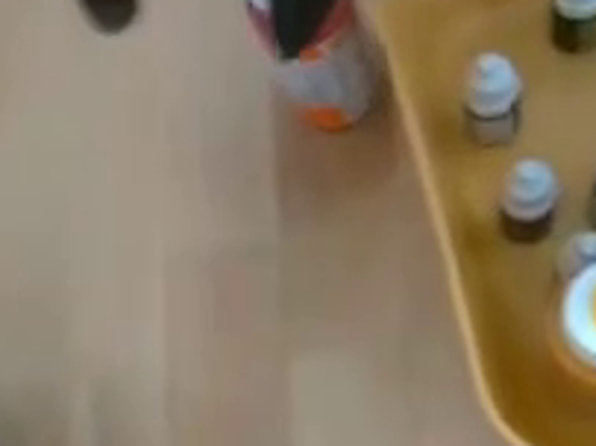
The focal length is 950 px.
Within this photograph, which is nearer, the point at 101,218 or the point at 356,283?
the point at 356,283

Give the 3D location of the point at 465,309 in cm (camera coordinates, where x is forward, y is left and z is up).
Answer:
(28.3, -4.6, -2.5)

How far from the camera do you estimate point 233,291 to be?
382 mm

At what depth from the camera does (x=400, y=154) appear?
388 millimetres

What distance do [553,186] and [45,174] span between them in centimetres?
21.0

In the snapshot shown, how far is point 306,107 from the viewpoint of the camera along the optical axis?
384 mm

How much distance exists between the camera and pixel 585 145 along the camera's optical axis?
1.225ft

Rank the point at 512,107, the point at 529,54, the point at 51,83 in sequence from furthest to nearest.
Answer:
the point at 51,83 → the point at 529,54 → the point at 512,107

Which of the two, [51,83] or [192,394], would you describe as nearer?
[192,394]

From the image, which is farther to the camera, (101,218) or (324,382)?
(101,218)

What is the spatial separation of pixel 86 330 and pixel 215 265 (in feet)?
0.199

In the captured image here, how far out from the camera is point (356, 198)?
385 millimetres

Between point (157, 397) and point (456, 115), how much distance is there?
6.22 inches

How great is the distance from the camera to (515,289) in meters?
0.360

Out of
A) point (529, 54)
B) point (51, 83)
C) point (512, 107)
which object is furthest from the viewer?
point (51, 83)

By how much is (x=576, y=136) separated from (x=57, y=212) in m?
0.208

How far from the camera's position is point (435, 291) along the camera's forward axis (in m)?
0.367

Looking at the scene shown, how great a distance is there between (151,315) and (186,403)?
1.58 inches

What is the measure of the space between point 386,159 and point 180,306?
0.324 feet

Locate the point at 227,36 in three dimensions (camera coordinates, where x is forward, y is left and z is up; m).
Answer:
(0.421, 0.032, 0.079)

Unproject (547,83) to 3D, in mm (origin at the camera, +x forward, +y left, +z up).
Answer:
(384, -90, 50)

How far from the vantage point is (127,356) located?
1.252 feet

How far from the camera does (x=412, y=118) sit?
0.304 meters
